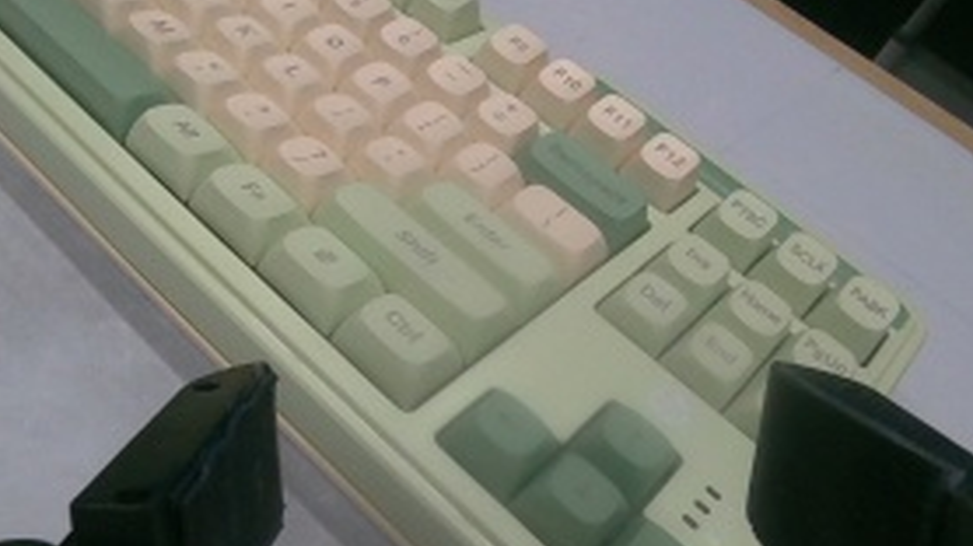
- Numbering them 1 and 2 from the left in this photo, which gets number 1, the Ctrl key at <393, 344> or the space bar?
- the space bar
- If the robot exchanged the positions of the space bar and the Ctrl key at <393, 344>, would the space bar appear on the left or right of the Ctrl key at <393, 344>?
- right
